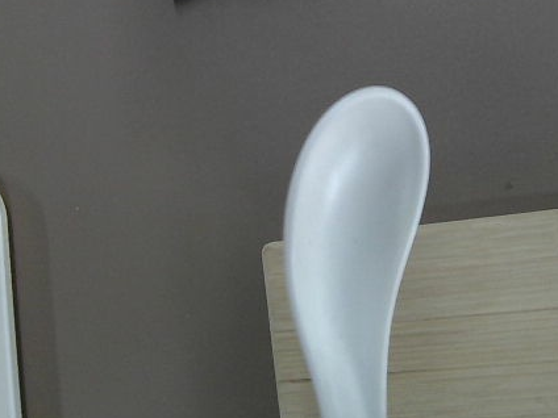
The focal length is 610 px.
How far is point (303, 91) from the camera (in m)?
0.313
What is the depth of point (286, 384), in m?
0.285
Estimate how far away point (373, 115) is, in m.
0.210
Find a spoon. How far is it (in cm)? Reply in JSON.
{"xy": [357, 191], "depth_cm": 16.7}
